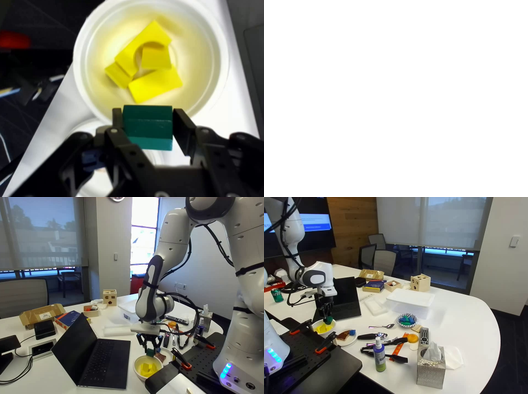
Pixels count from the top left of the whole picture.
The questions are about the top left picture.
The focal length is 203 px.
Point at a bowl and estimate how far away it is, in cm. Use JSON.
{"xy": [81, 53], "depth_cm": 21.8}
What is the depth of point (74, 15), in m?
1.028
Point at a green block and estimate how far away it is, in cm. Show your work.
Pixel: (147, 125)
Opposite edges: (146, 149), (148, 105)
Apparent size = √((148 − 146)² + (149 − 105)²) = 44 px
True size ≈ 3.7 cm
Depth = focal length × true size ÷ apparent size = 203 × 3.7 ÷ 44 = 17.1 cm
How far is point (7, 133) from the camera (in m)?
1.195
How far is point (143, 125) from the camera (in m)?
0.166
